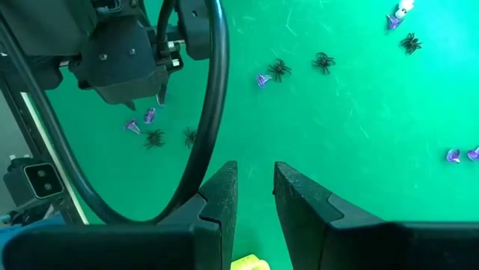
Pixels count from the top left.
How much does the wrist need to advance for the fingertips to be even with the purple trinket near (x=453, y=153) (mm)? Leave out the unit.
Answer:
236
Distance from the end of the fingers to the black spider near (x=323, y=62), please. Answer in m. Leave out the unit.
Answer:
0.302
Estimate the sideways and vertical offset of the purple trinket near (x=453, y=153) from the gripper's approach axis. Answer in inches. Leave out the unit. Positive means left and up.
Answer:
[-12.4, -4.0]
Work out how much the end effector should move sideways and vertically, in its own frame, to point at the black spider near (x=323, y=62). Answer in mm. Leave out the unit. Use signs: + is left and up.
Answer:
[-115, 27]
